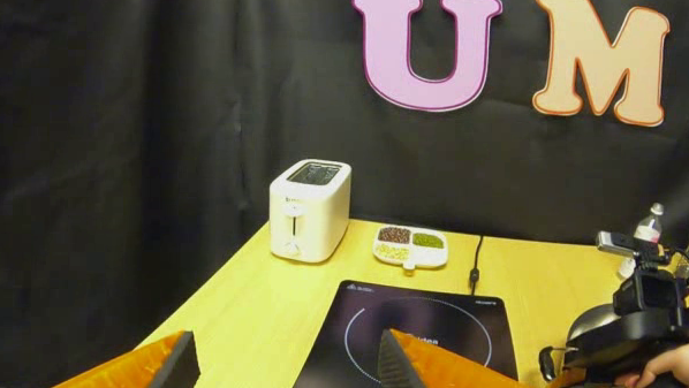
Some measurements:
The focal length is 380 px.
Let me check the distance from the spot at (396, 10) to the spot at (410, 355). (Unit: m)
0.761
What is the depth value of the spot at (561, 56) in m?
0.637
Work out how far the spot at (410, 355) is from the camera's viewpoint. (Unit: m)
0.128
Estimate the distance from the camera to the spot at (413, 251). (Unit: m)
0.739
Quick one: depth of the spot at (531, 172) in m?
0.756
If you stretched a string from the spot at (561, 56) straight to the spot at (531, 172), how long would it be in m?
0.296
